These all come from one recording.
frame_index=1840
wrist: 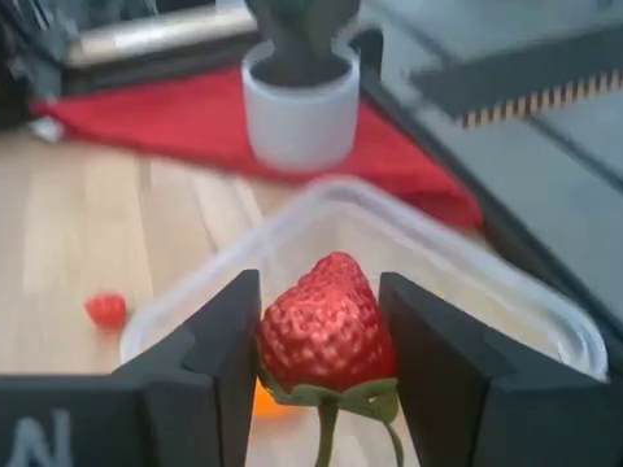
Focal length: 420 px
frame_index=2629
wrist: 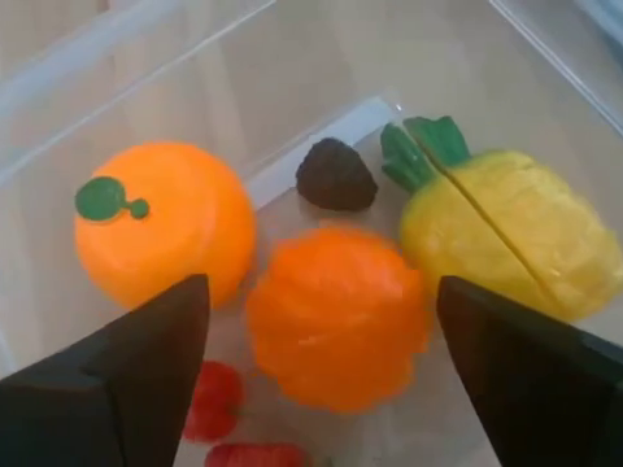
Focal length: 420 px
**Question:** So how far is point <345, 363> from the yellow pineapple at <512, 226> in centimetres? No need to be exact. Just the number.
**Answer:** 5

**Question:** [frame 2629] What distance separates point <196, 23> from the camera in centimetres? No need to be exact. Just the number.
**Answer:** 17

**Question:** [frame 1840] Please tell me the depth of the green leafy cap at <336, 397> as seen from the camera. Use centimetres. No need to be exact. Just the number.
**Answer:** 8

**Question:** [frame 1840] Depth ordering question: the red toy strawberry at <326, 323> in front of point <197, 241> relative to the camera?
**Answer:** yep

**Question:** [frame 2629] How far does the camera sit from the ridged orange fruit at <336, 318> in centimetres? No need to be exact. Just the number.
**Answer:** 11

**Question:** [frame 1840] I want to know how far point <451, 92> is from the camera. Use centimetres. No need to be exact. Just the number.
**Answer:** 195

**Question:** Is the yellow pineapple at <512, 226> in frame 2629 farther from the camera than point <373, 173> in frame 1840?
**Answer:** nope

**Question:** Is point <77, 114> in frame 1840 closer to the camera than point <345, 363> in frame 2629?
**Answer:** nope

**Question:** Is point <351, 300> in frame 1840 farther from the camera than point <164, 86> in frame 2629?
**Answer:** nope

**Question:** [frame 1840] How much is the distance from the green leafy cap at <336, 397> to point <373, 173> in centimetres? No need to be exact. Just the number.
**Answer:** 28

